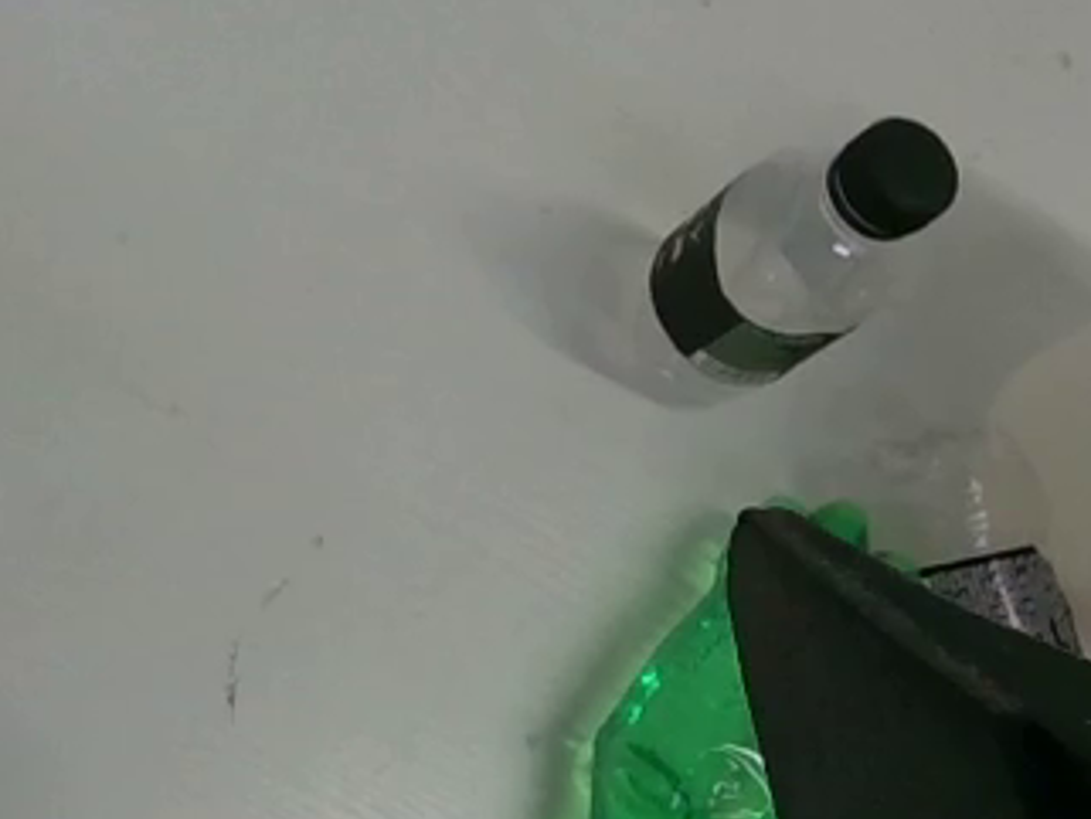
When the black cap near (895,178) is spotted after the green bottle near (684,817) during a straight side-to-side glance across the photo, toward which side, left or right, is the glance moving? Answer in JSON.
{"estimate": "right"}
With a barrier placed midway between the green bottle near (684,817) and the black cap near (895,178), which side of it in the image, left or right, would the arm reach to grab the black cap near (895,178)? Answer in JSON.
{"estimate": "right"}
